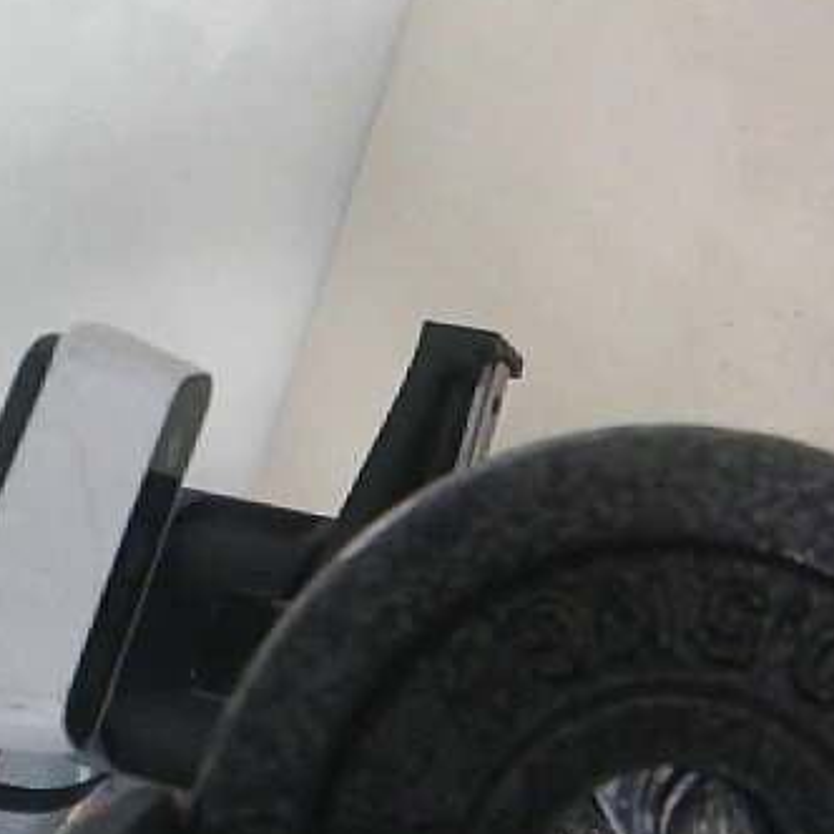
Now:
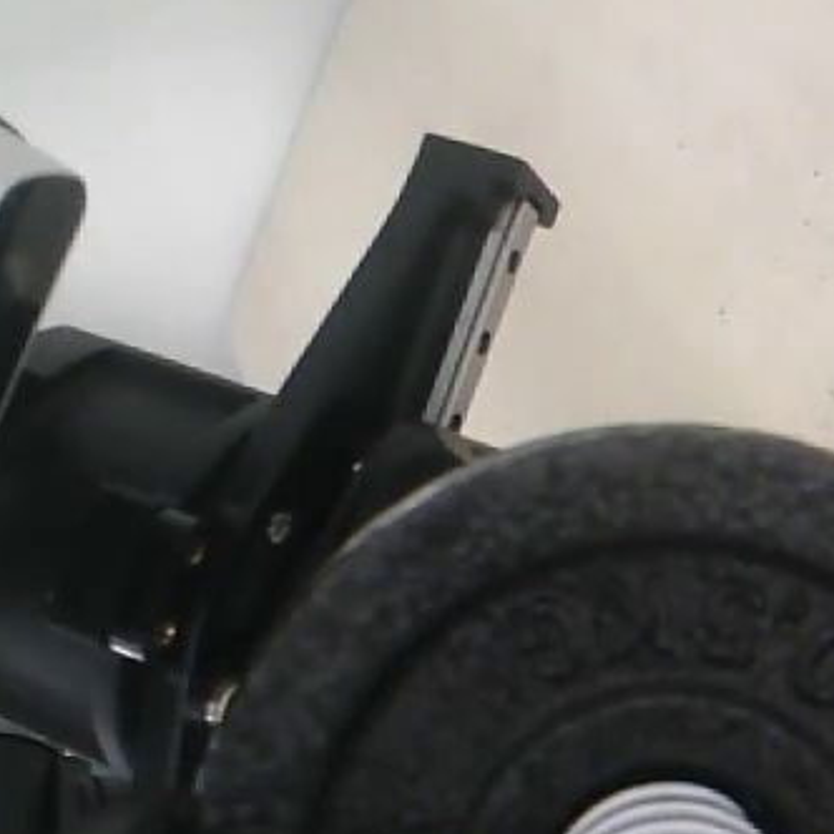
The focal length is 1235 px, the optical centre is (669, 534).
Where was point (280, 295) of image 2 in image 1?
[299, 467]
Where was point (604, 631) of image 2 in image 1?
moved
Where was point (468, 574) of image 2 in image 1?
moved
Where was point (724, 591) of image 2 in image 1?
moved
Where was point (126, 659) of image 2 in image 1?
moved
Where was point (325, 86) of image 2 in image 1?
[329, 279]
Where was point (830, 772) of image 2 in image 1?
moved
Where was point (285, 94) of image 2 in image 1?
[294, 289]
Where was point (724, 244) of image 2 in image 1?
[661, 391]
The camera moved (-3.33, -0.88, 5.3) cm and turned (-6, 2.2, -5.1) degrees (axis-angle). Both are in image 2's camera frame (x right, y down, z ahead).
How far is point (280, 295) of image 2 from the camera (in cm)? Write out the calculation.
Same point in image 1: (299, 467)
Lens distortion: small
Corrected for the turn = (299, 467) rotated by (6, -2.2, 5.1) degrees = (255, 299)
Disparity in x = 255 - 280 = -25 px
Pixels from centre = 255 - 669 = -414 px
Depth = (focal length · move right - pixels from centre · move ahead) / disparity = (1235 · (-3.33) - (-414) · 5.3) / (-25) = (-4112.55 - (-2194.2)) / (-25) = -1918.35 / (-25) = 76.7 cm
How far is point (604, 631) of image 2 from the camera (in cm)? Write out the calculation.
Same point in image 1: it moved, so can't triangulate
Depth by eye ≈ 10.6 cm
